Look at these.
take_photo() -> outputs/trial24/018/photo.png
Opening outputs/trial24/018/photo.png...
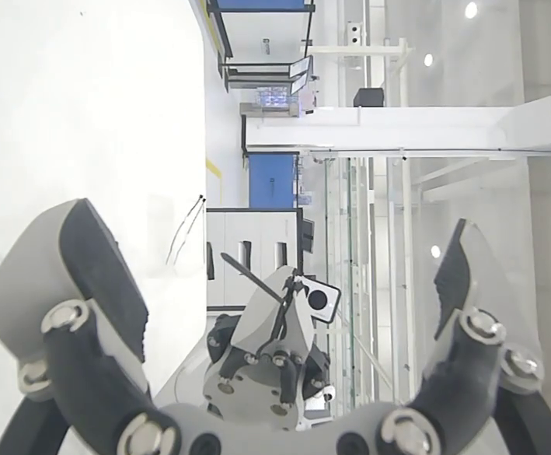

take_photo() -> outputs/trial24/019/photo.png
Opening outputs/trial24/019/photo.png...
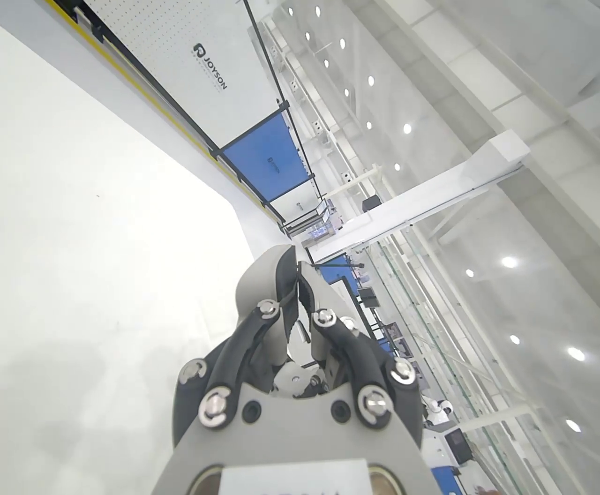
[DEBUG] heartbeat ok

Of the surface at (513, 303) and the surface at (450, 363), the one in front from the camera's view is the surface at (513, 303).
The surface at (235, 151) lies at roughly 239 cm from the camera.
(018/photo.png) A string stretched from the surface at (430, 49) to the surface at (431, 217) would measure 202 cm.
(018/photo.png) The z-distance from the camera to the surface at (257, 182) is 431 cm.
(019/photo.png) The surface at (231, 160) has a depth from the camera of 249 cm.
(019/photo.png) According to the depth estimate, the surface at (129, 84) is 152 cm from the camera.
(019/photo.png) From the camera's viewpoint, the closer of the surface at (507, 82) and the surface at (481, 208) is the surface at (507, 82).
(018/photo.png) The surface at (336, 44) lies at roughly 442 cm from the camera.
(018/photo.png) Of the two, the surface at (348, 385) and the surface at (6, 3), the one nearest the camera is the surface at (6, 3).
